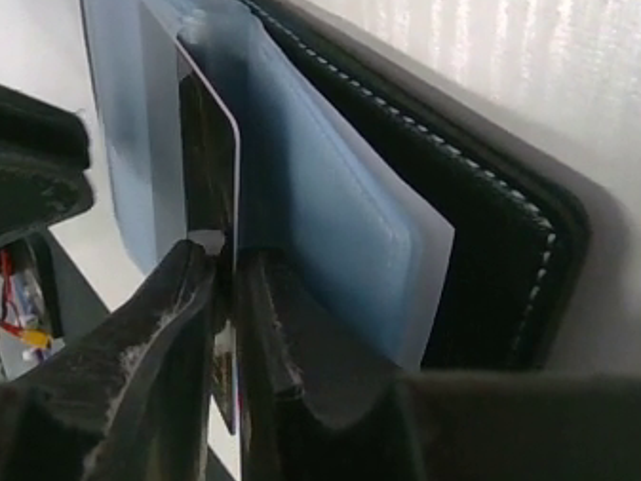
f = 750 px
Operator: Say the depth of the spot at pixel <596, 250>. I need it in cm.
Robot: roughly 9.5 centimetres
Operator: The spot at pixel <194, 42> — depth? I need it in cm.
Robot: roughly 13.5 centimetres
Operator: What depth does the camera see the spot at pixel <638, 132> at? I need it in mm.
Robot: roughly 84 millimetres
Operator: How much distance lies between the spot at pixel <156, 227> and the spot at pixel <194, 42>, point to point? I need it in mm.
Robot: roughly 63 millimetres
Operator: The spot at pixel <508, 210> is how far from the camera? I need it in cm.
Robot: roughly 9.7 centimetres
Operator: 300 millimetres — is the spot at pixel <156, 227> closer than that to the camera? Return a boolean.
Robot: true
